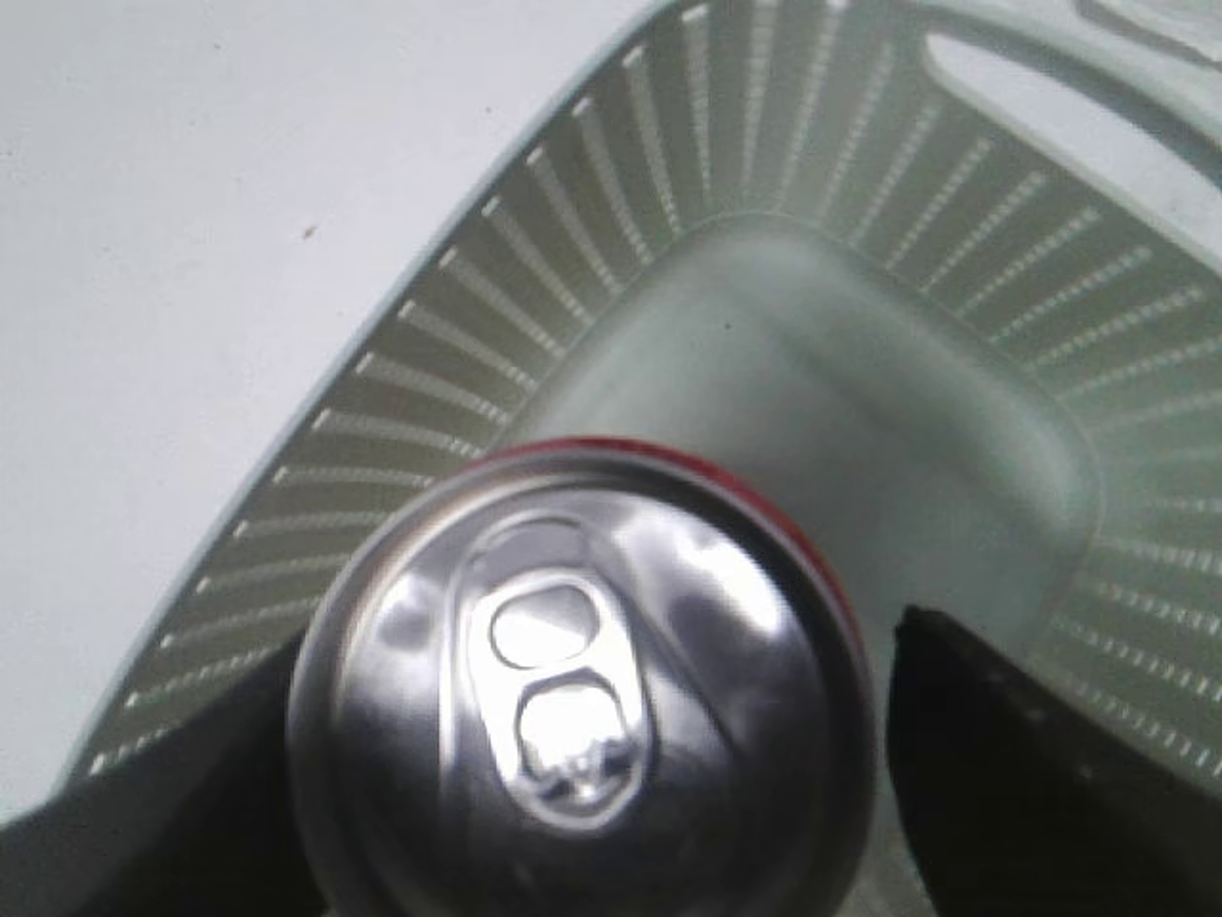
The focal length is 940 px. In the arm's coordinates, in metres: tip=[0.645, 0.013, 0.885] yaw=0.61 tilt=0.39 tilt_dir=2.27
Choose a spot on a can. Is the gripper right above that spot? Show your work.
Can: pixel (583, 686)
Going straight down, the gripper lands at: (628, 674)
Offset right in the image ≈ -0.003 m
Offset up in the image ≈ 0.007 m
Image right, in the arm's axes = (cos(yaw), sin(yaw)) = (cos(0.61), sin(0.61)) = (0.820, 0.573)
Image up, in the arm's axes = (-sin(yaw), cos(yaw)) = (-0.573, 0.820)
Move = offset right × image right + offset up × image up = -0.003 × (0.820, 0.573) + 0.007 × (-0.573, 0.820) = (-0.006, 0.004) m
Target = tip + move = (0.645, 0.013) + (-0.006, 0.004) = (0.639, 0.017) m
Length of the move = √((-0.006)² + 0.004²) = 0.007 m
Lined up (within 0.02 m)? 0.007 < 0.02, so yes
